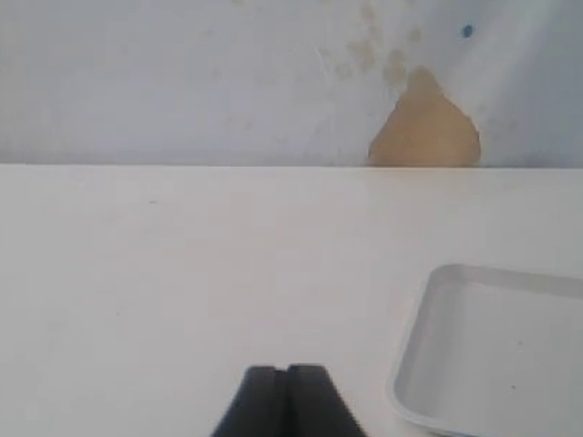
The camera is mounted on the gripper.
Input: nearer the camera? the spot at pixel (343,80) or the spot at pixel (202,429)
Reply in plain English.
Output: Closer: the spot at pixel (202,429)
Input: Checking: how far is the spot at pixel (122,170) from my camera right now, in millimeters? Roughly is fine. Reply in plain English.
Output: Close to 755 mm.
Input: Of the spot at pixel (204,318) and the spot at pixel (111,212), which is a longer way from the camera? Reply in plain English.
Output: The spot at pixel (111,212).
